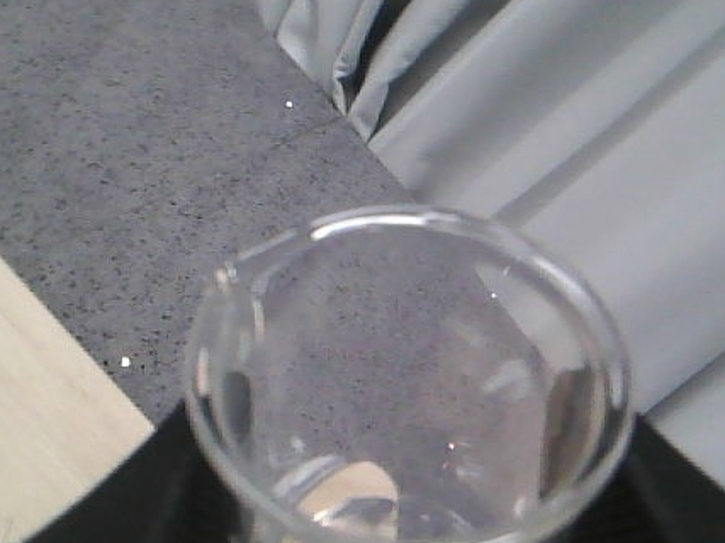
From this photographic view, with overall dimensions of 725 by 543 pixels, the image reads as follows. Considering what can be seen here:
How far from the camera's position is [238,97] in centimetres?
56.3

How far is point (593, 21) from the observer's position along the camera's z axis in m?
0.543

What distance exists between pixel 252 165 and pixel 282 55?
0.146 meters

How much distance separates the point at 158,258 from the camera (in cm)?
43.0

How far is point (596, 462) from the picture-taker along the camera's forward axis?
0.095 meters

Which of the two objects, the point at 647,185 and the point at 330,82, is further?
the point at 330,82

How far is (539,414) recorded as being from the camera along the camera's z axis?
12.5 cm

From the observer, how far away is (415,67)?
23.54 inches

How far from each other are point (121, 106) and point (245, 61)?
13.6cm

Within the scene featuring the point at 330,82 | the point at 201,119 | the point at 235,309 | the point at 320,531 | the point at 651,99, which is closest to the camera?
the point at 320,531

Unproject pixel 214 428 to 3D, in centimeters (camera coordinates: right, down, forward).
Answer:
(-1.7, 1.8, 9.7)

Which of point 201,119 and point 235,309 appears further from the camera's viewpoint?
point 201,119

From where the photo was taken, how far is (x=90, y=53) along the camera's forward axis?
0.492m

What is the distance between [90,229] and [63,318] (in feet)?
0.184

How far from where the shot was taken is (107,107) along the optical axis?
475mm

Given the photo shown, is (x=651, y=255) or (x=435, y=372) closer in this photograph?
(x=435, y=372)

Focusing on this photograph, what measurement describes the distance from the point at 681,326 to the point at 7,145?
0.442m

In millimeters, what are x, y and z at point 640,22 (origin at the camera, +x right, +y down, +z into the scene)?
(189, -169, 547)

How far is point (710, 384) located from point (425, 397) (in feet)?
1.749

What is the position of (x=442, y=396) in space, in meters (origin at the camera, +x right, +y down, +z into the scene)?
(0.013, 0.020, 0.134)

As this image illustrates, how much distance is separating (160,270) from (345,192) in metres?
0.185

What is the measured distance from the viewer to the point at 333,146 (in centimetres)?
60.5

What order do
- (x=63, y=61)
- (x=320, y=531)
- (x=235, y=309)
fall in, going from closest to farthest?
(x=320, y=531) → (x=235, y=309) → (x=63, y=61)
